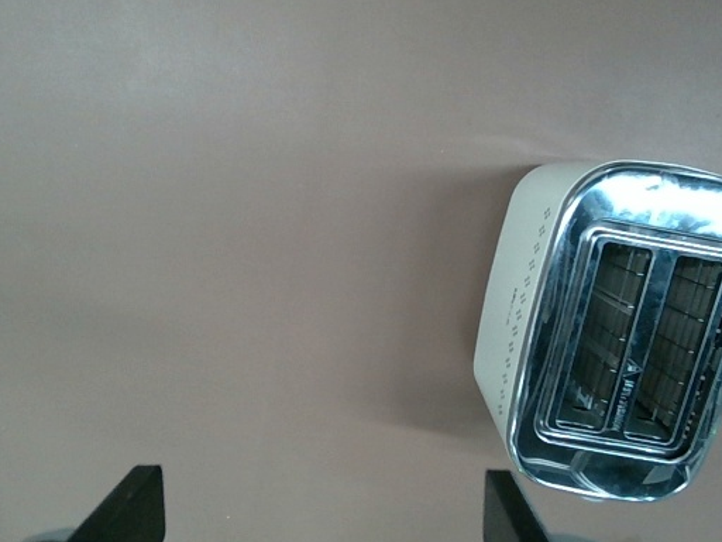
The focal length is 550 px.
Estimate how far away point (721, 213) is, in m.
0.37
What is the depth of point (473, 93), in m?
0.53
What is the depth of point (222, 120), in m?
0.54
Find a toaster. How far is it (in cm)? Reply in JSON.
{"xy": [629, 271], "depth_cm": 39.0}
